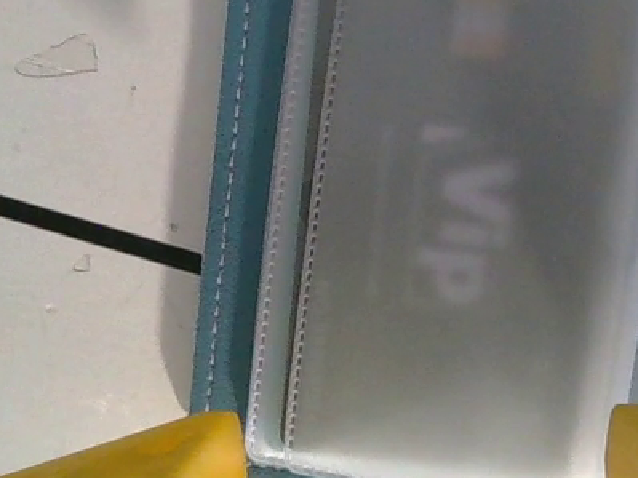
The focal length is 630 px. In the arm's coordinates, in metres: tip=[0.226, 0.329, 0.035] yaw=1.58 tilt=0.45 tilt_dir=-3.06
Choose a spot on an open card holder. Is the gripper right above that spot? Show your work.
Open card holder: at (242, 141)
Spot straight below the gripper: (425, 402)
Error right in the image ≈ -0.032 m
Error up in the image ≈ 0.047 m
Image right, in the arm's axes = (cos(yaw), sin(yaw)) = (cos(1.58), sin(1.58)) = (-0.009, 1.000)
Image up, in the arm's axes = (-sin(yaw), cos(yaw)) = (-1.000, -0.009)
Move = error right × image right + error up × image up = -0.032 × (-0.009, 1.000) + 0.047 × (-1.000, -0.009) = (-0.047, -0.032) m
New position = tip + move = (0.226, 0.329) + (-0.047, -0.032) = (0.179, 0.297) m
Length of the move = √((-0.047)² + (-0.032)²) = 0.057 m
Lined up (within 0.02 m)? 0.057 ≥ 0.02, so no
